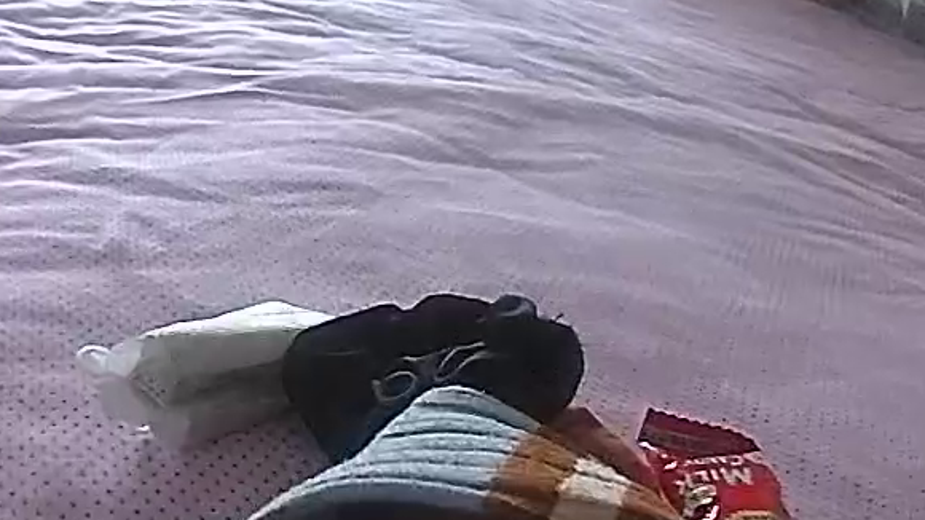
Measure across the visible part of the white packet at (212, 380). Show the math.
Actual span ≈ 3.3 cm
Edges: (196, 319), (226, 433)
Apparent span = √((226 - 196)² + (433 - 319)²) = 118 px
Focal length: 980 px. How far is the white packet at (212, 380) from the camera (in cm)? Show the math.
Distance from the camera = focal length × actual span / apparent span = 980 × 3.3 / 118 = 27.4 cm
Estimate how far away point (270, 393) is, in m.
0.281
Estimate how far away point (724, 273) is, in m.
0.436
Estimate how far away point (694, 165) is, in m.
0.576
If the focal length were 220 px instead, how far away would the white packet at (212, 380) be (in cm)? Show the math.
Distance from the camera = focal length × actual span / apparent span = 220 × 3.3 / 118 = 6.2 cm
